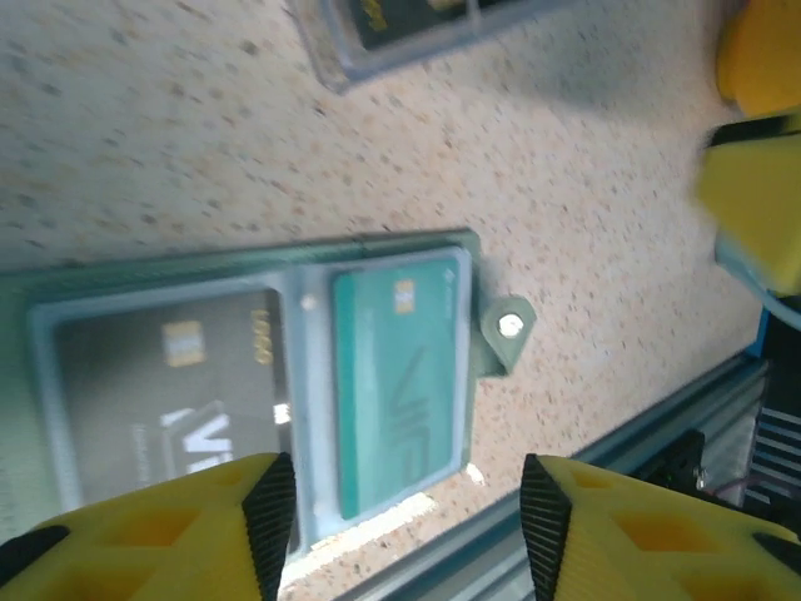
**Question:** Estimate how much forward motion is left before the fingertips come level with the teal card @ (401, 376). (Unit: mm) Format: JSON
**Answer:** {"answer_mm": 71}

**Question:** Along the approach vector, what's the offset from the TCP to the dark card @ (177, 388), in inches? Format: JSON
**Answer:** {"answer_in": 1.2}

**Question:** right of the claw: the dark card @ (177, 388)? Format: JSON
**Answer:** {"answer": false}

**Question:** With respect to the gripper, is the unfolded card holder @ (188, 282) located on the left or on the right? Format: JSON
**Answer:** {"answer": "left"}

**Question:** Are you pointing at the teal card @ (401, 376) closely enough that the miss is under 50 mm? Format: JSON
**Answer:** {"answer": true}

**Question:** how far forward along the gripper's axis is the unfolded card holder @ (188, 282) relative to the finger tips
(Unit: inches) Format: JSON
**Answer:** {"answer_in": 1.7}

